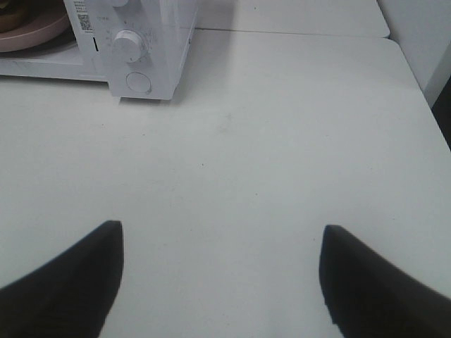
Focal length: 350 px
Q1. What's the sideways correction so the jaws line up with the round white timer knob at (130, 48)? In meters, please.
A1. left 0.113 meters

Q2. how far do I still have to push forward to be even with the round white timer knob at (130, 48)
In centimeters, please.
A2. 36.9 centimeters

